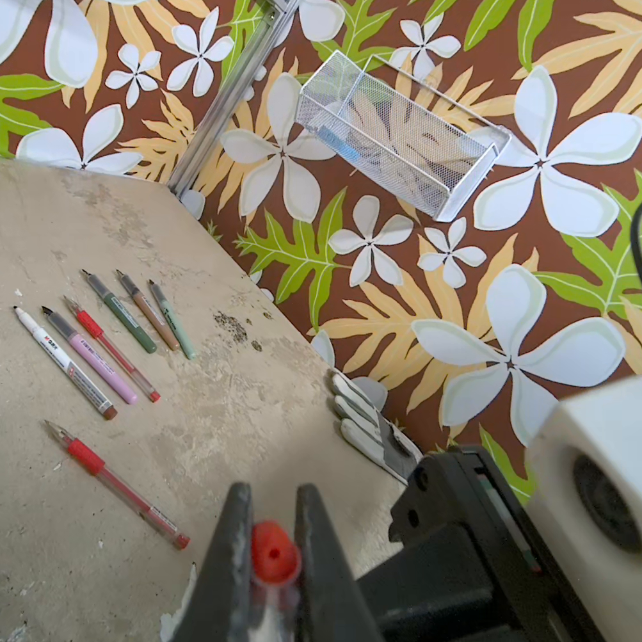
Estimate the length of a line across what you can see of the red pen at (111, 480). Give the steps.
Physical size ≈ 13.8 cm
Endpoints: (44, 420), (185, 547)
Size in pixels = sqrt((185 - 44)^2 + (547 - 420)^2) = 190 px
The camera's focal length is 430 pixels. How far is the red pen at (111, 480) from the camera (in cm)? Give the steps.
Depth = focal length * physical size / size in pixels = 430 * 13.8 / 190 = 31.2 cm
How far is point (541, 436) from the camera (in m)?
0.100
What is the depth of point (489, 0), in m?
0.635
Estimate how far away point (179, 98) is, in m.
0.775
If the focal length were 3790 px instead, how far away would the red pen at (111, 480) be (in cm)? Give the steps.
Depth = focal length * physical size / size in pixels = 3790 * 13.8 / 190 = 275.3 cm
